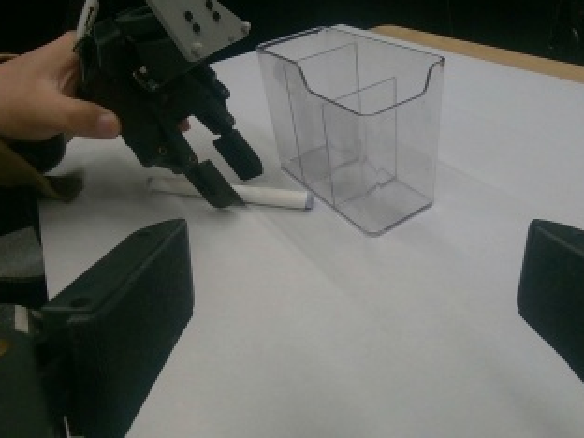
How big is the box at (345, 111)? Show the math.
Physical span ≈ 12.5 cm
Opposite edges: (338, 209), (352, 34)
Span in pixels = √((352 - 338)² + (209 - 34)²) = 176 px
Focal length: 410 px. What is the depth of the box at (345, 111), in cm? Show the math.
Distance from the camera = focal length · physical span / span in pixels = 410 · 12.5 / 176 = 29.1 cm
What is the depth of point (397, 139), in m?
0.236
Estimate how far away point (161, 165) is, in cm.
27.8
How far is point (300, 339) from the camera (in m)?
0.211
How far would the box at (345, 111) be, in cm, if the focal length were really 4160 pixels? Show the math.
Distance from the camera = focal length · physical span / span in pixels = 4160 · 12.5 / 176 = 295.5 cm
